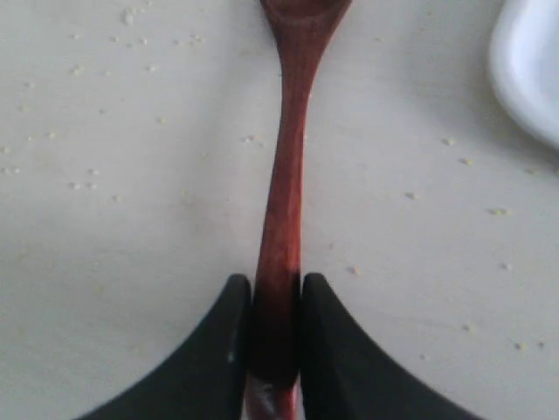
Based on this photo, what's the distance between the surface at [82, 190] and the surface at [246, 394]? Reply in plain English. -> The vector from the surface at [82, 190] to the surface at [246, 394] has a length of 91 millimetres.
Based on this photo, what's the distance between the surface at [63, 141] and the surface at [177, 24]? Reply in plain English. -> The vector from the surface at [63, 141] to the surface at [177, 24] has a length of 60 millimetres.
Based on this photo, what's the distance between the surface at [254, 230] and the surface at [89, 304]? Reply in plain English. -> The vector from the surface at [254, 230] to the surface at [89, 304] has a length of 57 millimetres.
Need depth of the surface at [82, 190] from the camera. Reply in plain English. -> In camera coordinates, the surface at [82, 190] has a depth of 148 millimetres.
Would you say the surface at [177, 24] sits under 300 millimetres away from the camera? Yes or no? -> Yes
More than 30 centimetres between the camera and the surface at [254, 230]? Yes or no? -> No
